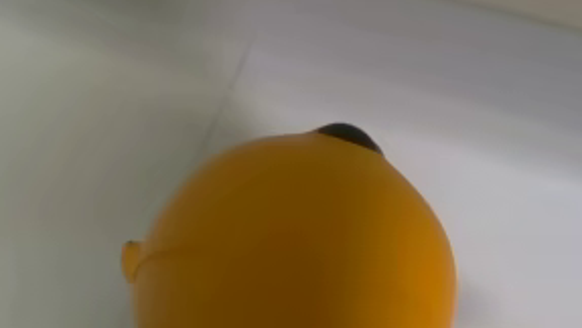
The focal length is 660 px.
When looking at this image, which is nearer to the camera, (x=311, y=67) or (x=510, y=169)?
(x=510, y=169)

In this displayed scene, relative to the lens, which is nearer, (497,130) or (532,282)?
(532,282)

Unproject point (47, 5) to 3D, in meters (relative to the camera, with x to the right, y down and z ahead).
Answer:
(-0.097, -0.063, 0.260)

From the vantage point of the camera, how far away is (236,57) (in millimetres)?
245

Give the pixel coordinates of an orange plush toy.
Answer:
(299, 326)

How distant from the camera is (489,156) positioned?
0.22m

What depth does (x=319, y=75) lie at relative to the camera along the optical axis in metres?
0.24

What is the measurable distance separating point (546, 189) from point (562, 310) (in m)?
0.04

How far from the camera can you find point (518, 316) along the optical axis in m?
0.20

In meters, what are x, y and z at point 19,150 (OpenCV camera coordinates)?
(-0.096, -0.005, 0.228)

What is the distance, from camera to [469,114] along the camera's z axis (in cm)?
23.1

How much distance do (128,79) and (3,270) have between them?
0.08 meters

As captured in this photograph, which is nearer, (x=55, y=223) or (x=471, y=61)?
(x=55, y=223)

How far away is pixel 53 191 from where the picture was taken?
0.22 meters

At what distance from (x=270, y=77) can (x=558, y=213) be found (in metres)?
0.11

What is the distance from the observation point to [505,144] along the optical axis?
0.736 feet

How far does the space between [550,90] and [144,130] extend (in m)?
0.14

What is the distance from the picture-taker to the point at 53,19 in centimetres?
25.6
